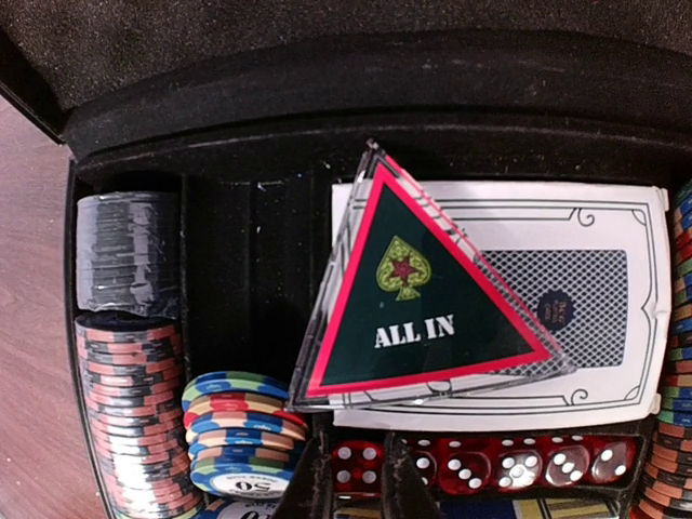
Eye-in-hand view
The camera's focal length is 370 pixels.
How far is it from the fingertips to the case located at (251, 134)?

8.8 cm

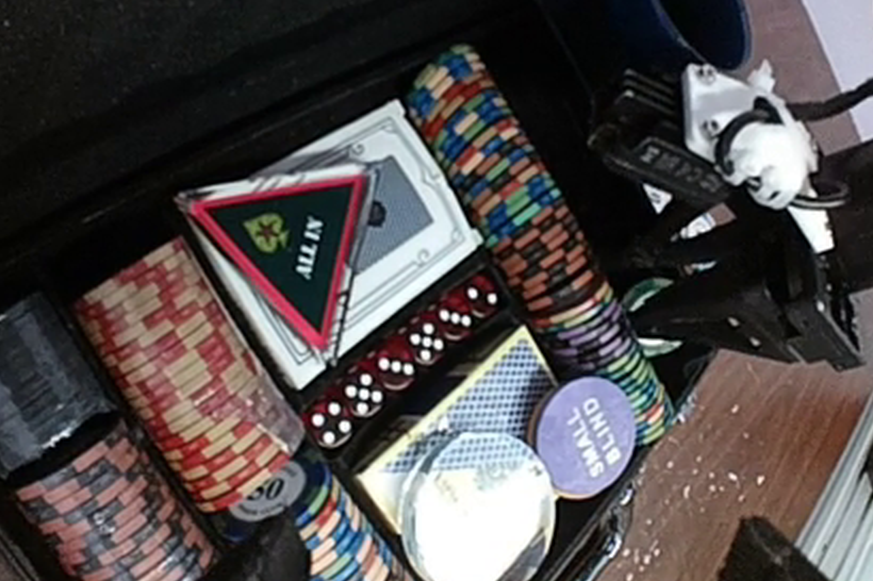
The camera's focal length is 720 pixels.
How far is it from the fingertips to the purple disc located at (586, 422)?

17.6 cm

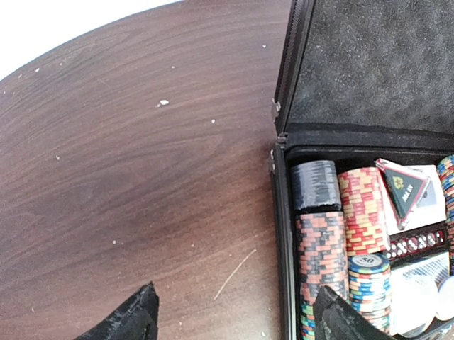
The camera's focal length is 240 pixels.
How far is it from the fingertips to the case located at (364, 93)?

17.4 cm

